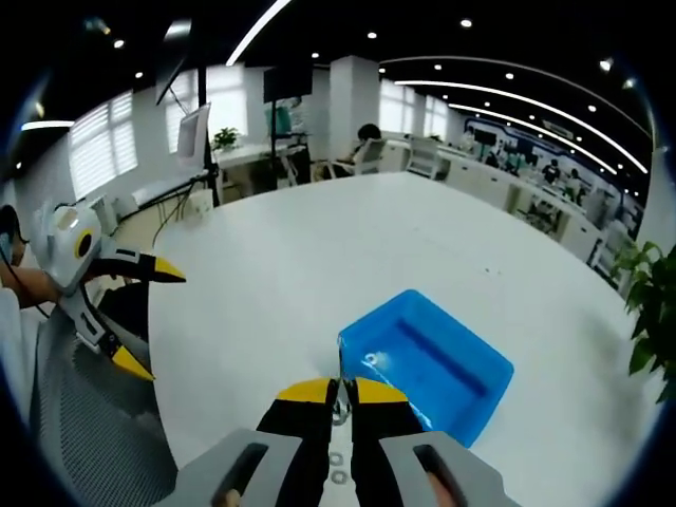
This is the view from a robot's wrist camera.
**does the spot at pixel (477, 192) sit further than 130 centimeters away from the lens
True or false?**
true

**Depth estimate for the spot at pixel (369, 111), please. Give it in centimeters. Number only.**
358.7

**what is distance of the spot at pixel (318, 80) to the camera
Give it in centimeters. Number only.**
347.2

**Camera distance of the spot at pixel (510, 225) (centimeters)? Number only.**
62.3

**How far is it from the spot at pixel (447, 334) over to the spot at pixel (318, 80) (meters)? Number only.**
5.239

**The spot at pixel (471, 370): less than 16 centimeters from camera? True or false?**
false

